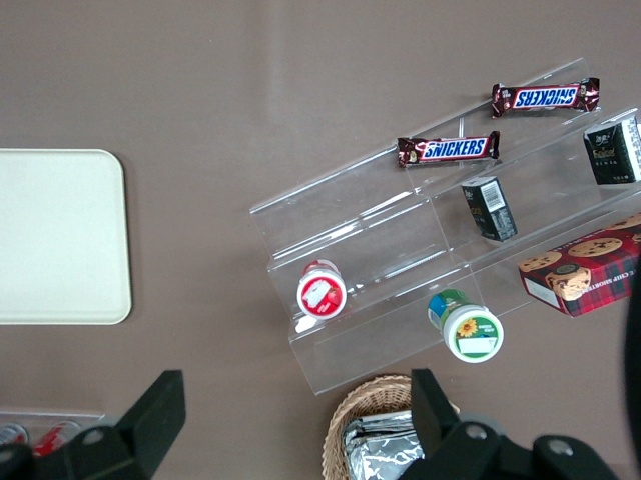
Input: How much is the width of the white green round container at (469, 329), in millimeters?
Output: About 47mm.
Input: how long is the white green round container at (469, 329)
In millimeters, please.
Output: About 83mm.
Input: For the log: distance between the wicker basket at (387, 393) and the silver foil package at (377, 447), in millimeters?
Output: About 88mm.
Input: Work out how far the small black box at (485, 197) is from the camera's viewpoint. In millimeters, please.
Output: About 445mm.
